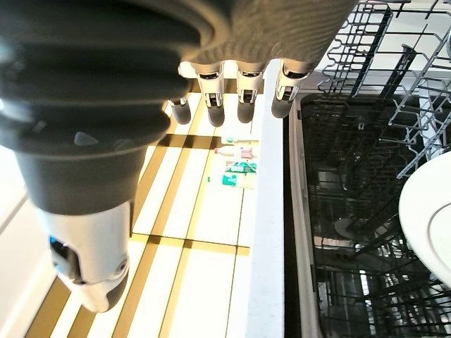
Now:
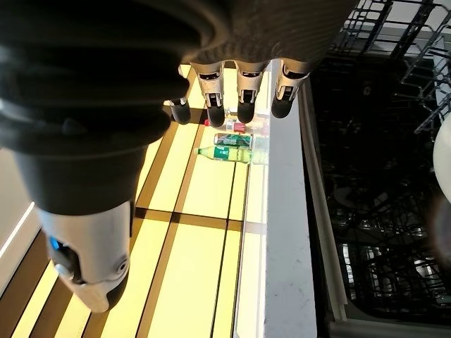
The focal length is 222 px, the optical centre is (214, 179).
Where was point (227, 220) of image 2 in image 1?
[237, 246]
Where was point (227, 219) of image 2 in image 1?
[237, 245]
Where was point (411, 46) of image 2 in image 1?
[398, 87]
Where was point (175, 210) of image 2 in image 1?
[187, 237]
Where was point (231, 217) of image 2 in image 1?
[240, 243]
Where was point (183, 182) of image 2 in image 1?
[194, 211]
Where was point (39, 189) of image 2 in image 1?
on the gripper
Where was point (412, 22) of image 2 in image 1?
[396, 69]
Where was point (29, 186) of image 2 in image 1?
on the gripper
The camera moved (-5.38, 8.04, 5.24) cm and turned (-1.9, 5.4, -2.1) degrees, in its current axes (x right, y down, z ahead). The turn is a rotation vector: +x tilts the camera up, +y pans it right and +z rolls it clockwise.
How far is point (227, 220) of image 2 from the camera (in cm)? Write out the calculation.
Same point in image 1: (237, 246)
Lens distortion: small
With the camera's turn undone = (237, 246) rotated by (1.9, -5.4, 2.1) degrees = (214, 238)
Disparity in y = 238 - 220 = 18 px
Pixels from centre = 238 - 179 = 59 px
Depth = (focal length * move down - pixels from centre * move ahead) / disparity = (222 * 8.04 - 59 * 5.24) / 18 = (1784.88 - 309.16) / 18 = 1475.72 / 18 = 82.0 cm
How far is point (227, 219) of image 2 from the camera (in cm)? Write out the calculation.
Same point in image 1: (237, 245)
Lens distortion: small
With the camera's turn undone = (237, 245) rotated by (1.9, -5.4, 2.1) degrees = (214, 237)
Disparity in y = 237 - 219 = 18 px
Pixels from centre = 237 - 179 = 58 px
Depth = (focal length * move down - pixels from centre * move ahead) / disparity = (222 * 8.04 - 58 * 5.24) / 18 = (1784.88 - 303.92) / 18 = 1480.96 / 18 = 82.3 cm
